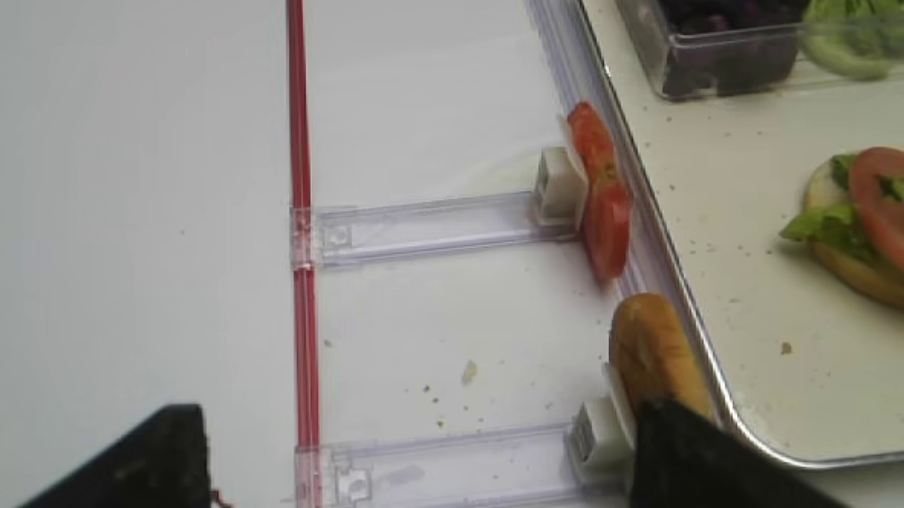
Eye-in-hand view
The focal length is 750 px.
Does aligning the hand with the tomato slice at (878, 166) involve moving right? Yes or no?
yes
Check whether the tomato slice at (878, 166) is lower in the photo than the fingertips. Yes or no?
no
